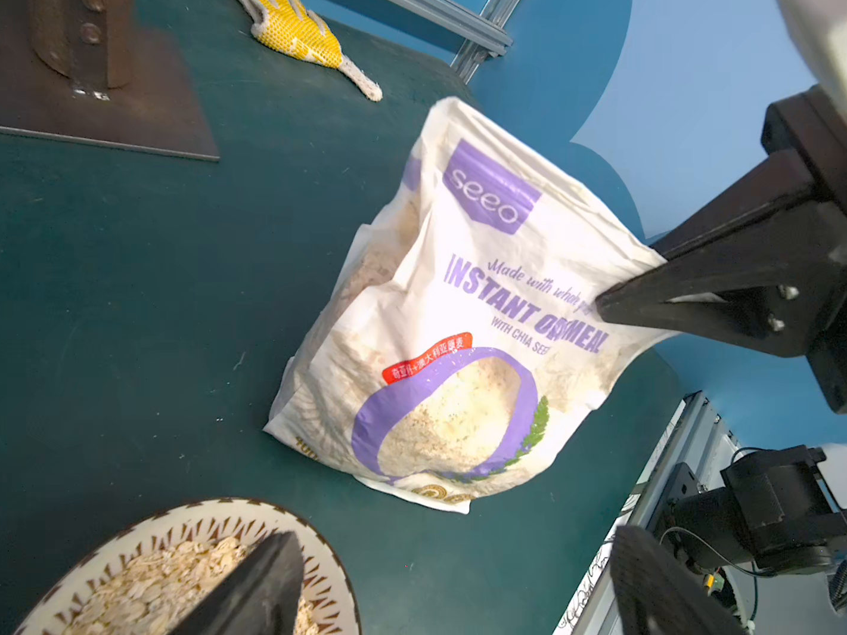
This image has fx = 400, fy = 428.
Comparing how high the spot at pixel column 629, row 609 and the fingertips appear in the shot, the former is lower.
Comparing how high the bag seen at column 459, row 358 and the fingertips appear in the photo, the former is higher.
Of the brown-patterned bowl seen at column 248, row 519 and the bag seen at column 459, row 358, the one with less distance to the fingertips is the bag.
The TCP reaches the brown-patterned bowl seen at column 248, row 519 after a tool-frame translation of 8.7 cm to the left, 6.2 cm down and 4.9 cm forward.
